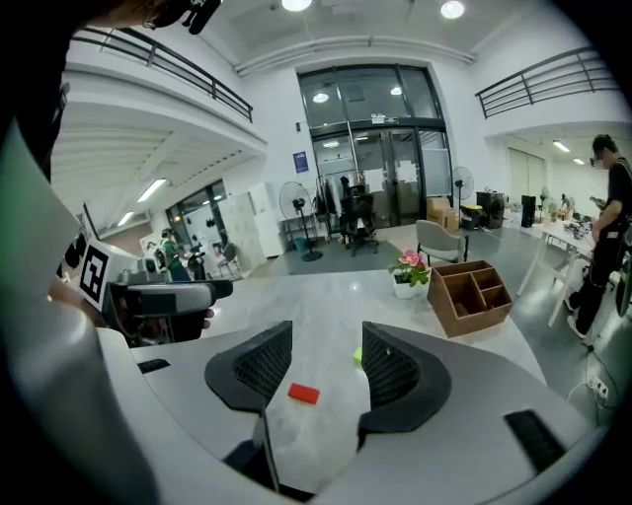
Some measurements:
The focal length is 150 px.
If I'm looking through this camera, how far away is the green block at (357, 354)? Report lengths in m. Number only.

0.29

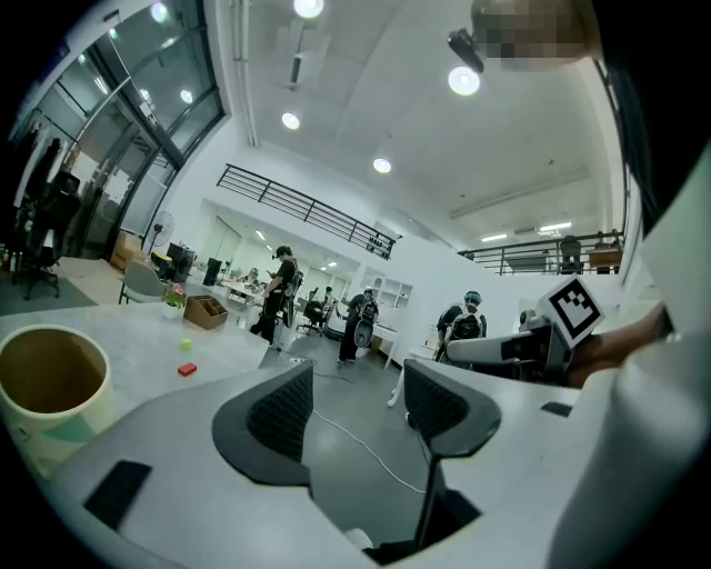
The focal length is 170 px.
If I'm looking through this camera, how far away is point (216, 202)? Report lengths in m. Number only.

3.69

